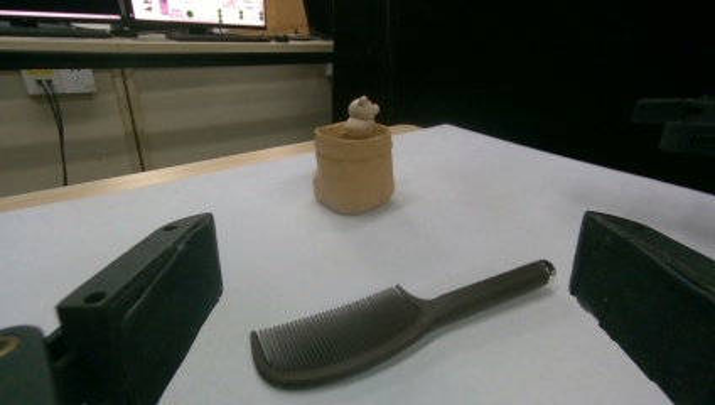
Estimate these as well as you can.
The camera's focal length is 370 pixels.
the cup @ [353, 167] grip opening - 7.5 cm
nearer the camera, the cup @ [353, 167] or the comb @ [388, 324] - The comb
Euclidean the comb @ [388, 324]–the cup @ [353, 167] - 15.8 cm
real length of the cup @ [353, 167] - 11.6 cm
